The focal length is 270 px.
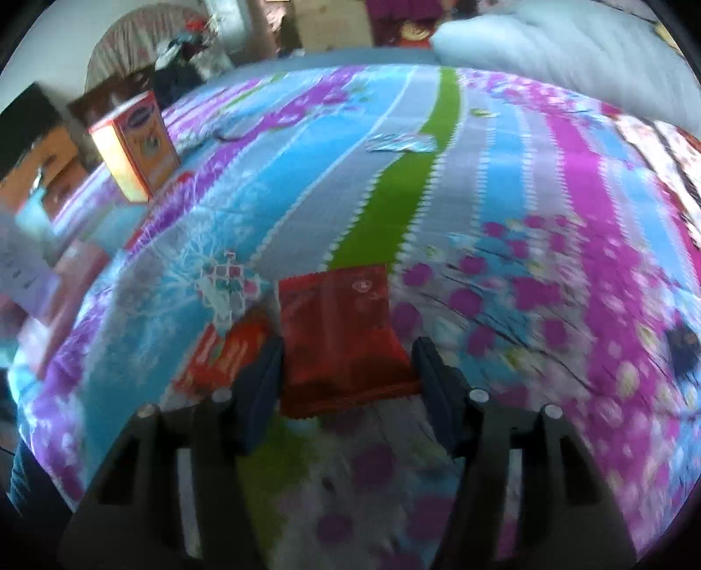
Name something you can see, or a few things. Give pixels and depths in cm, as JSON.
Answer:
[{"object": "striped bedspread", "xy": [394, 197], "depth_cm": 21.3}, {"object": "dark red snack packet", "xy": [338, 338], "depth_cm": 11.2}, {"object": "orange-red packet", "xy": [224, 355], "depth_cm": 14.0}, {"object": "patterned packet", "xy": [224, 285], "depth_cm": 16.8}]

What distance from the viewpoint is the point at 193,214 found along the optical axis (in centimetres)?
24.5

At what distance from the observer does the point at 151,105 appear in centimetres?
22.6

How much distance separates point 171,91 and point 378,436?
6.812 feet

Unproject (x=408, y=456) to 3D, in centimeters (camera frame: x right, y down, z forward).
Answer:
(3.0, 8.3, 10.4)

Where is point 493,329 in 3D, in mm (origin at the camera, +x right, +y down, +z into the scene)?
(85, 29, 136)

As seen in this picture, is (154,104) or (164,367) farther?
(154,104)

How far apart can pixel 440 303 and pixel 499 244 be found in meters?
0.070

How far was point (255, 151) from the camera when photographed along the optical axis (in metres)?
0.303

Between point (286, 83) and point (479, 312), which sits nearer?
point (479, 312)

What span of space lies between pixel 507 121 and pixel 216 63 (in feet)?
7.225

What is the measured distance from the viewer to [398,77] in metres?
0.437

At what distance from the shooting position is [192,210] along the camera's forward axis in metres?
0.249

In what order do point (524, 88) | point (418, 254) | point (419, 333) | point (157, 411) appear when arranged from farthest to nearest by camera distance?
point (524, 88), point (418, 254), point (419, 333), point (157, 411)

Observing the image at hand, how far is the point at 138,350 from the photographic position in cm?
15.8

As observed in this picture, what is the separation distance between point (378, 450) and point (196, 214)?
0.860 feet

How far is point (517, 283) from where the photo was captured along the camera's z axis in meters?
0.149

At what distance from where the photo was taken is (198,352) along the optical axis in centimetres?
14.4
